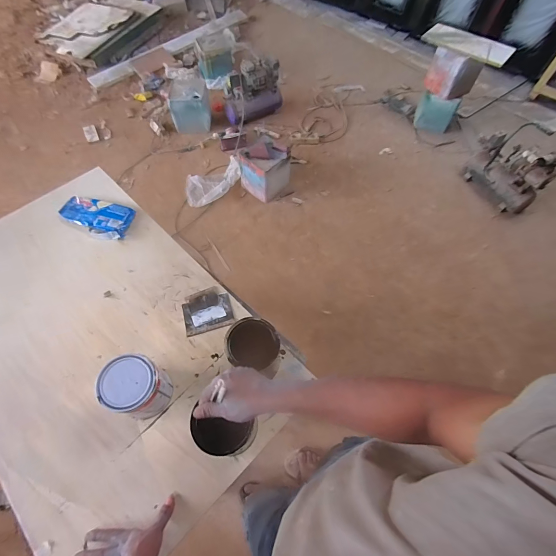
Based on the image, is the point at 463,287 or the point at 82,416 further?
the point at 463,287

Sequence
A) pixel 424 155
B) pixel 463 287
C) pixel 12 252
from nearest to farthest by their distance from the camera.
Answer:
pixel 12 252 < pixel 463 287 < pixel 424 155

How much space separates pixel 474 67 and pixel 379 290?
139.2 centimetres

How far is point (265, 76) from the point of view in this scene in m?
2.083

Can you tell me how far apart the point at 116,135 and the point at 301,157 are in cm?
132.8

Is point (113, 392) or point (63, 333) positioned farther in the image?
point (63, 333)

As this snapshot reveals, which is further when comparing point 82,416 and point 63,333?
point 63,333

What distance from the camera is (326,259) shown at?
175.9cm

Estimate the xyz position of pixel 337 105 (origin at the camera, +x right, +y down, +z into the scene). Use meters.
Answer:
(0.441, -1.281, 2.342)

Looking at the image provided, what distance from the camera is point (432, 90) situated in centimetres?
201.0

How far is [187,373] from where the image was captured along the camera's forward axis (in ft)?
2.324

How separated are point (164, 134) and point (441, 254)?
195.8 cm

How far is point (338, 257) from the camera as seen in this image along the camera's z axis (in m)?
1.754

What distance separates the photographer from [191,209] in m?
1.891

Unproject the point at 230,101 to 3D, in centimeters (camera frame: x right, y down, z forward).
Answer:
(-32.7, -120.3, 215.1)

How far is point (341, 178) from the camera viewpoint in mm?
2077

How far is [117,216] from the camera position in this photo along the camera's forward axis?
0.888 m

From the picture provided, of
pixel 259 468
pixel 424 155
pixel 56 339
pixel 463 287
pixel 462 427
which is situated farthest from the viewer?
pixel 424 155

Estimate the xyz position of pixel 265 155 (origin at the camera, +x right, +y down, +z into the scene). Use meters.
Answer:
(-0.072, -0.691, 1.773)

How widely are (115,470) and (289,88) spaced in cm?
261.7

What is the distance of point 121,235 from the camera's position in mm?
878

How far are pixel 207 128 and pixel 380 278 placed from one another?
1550mm

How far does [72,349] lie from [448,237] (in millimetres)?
1831
